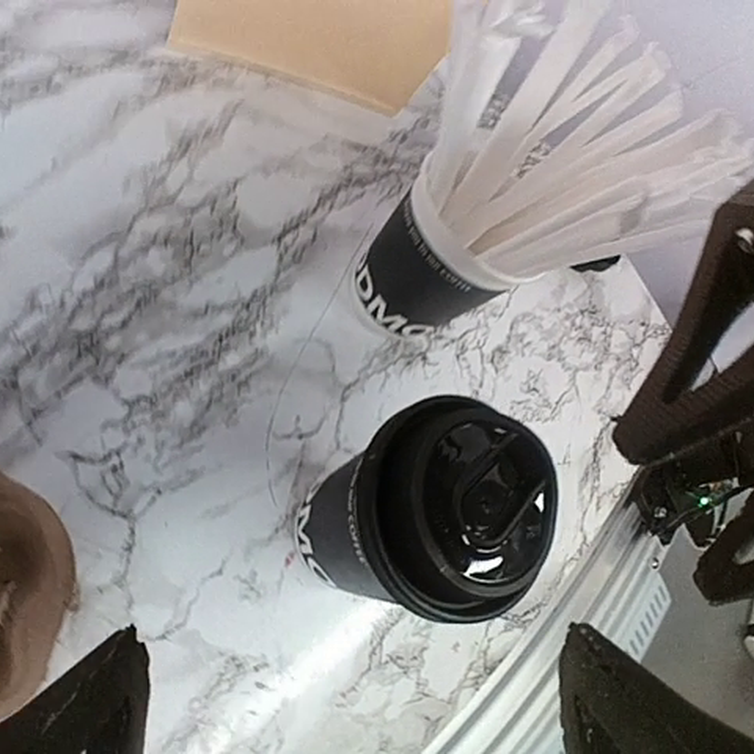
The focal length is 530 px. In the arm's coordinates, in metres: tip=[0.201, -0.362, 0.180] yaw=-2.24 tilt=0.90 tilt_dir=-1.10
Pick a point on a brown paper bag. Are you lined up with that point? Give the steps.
Brown paper bag: pixel (366, 51)
Spot straight below the gripper: (190, 612)
Gap right in the picture ≈ 0.079 m
Gap up in the picture ≈ 0.398 m
Picture right, in the arm's axes = (cos(yaw), sin(yaw)) = (cos(-2.24), sin(-2.24)) = (-0.620, -0.784)
Picture up, in the arm's axes = (-sin(yaw), cos(yaw)) = (0.784, -0.620)
Move = gap right × picture right + gap up × picture up = 0.079 × (-0.620, -0.784) + 0.398 × (0.784, -0.620) = (0.263, -0.309) m
Goal = tip + move = (0.201, -0.362) + (0.263, -0.309) = (0.464, -0.671) m
Distance to move = √(0.263² + (-0.309)²) = 0.406 m
Lined up (within 0.02 m)? 0.406 ≥ 0.02, so no
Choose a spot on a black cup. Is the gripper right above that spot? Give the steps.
Black cup: pixel (434, 525)
Spot straight below the gripper: (190, 612)
Gap right in the picture ≈ 0.057 m
Gap up in the picture ≈ 0.035 m
Picture right, in the arm's axes = (cos(yaw), sin(yaw)) = (cos(-2.24), sin(-2.24)) = (-0.620, -0.784)
Picture up, in the arm's axes = (-sin(yaw), cos(yaw)) = (0.784, -0.620)
Move = gap right × picture right + gap up × picture up = 0.057 × (-0.620, -0.784) + 0.035 × (0.784, -0.620) = (-0.008, -0.066) m
Goal = tip + move = (0.201, -0.362) + (-0.008, -0.066) = (0.193, -0.428) m
Distance to move = √((-0.008)² + (-0.066)²) = 0.066 m
Lined up (within 0.02 m)? 0.066 ≥ 0.02, so no
